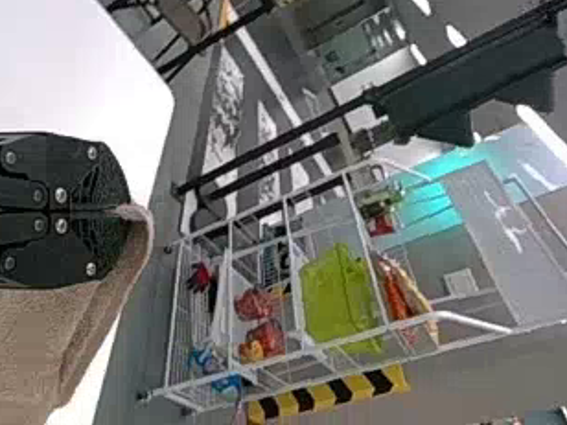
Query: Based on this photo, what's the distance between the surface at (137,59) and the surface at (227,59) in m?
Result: 3.57 meters.
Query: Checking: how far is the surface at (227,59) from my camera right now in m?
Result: 4.00 meters.
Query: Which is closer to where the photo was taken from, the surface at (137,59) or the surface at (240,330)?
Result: The surface at (137,59).
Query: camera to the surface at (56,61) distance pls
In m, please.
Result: 0.49 meters.
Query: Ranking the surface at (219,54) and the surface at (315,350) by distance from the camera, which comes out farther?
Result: The surface at (219,54).
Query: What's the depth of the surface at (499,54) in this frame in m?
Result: 1.70 meters.
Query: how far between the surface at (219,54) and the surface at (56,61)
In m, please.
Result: 3.58 meters.
